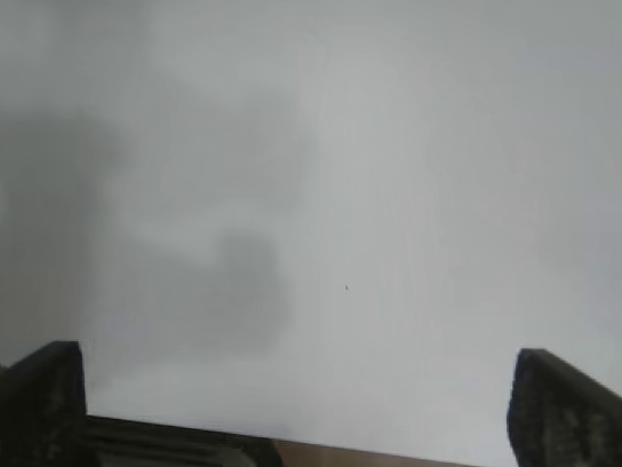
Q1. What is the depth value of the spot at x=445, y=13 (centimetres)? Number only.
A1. 32.5

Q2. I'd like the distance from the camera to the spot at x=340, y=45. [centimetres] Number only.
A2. 32.1

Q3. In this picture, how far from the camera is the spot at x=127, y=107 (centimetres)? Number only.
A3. 31.3

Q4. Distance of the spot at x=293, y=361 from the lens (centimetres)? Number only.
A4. 28.5

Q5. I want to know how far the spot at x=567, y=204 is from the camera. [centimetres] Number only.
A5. 30.5

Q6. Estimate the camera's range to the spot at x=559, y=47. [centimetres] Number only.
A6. 32.2

